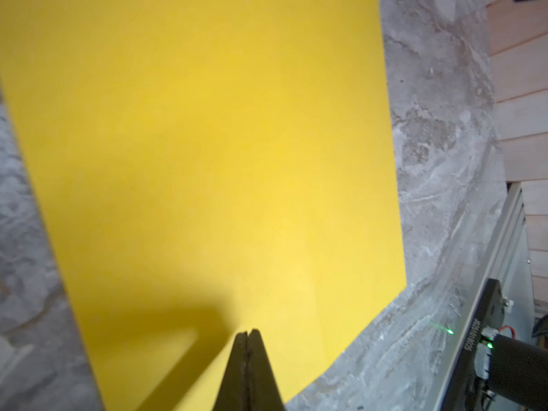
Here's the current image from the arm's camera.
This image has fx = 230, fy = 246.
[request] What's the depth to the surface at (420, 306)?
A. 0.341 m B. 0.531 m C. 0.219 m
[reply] C
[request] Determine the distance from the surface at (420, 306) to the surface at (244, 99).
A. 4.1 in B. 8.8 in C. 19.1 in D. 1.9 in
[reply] B
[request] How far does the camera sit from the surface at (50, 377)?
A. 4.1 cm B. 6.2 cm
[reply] B
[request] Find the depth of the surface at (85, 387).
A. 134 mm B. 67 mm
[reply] B
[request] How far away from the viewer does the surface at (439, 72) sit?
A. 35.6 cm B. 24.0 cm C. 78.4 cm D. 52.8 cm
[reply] B
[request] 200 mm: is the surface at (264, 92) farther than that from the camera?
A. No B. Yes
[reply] A
